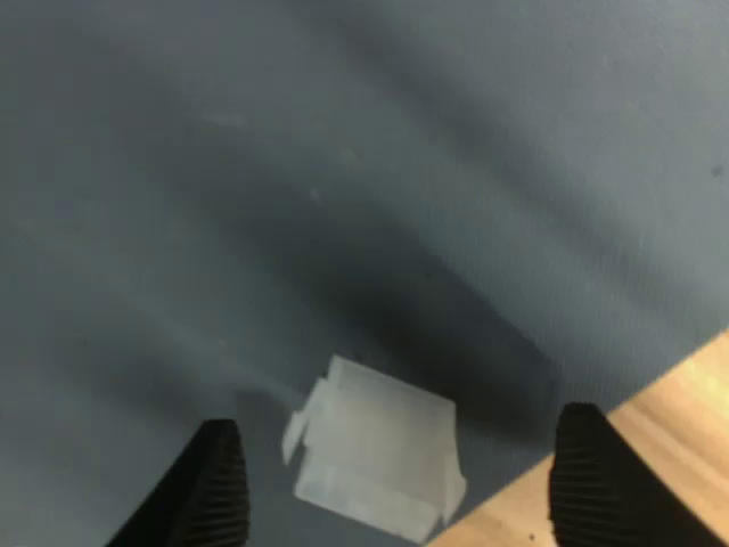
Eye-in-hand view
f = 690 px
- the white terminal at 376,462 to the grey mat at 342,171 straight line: 0.050 m
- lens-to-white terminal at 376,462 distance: 0.119 m
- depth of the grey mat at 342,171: 0.115 m
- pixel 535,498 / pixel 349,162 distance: 0.084 m
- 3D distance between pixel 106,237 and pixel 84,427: 0.048 m
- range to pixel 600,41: 0.102 m
